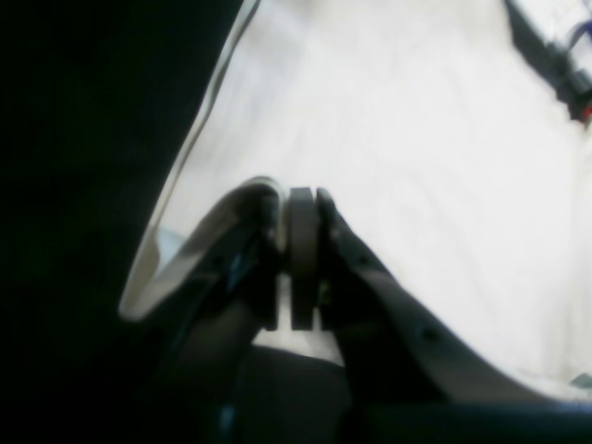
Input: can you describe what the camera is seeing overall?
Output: it's a blurry close-up of a big white, soft-looking surface with a dark area along the left side. dark gripper parts come in from the bottom and seem to be right at a pale folded edge. there's also a small dark thing with a bit of red in the top right corner.
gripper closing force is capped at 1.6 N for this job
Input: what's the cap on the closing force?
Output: 1.6 N
Input: What is the true 3D distance from the point seen at [417, 155] to the spot at [258, 141]? Measure in inches. No need to be exact. Number only.
Output: 6
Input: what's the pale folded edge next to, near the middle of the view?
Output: it's next to the dark gripper fingers.
Input: The spot at [457, 168] and the spot at [518, 146]: which of them is farther from the lens?
Output: spot at [518, 146]
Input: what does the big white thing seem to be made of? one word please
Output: fabric
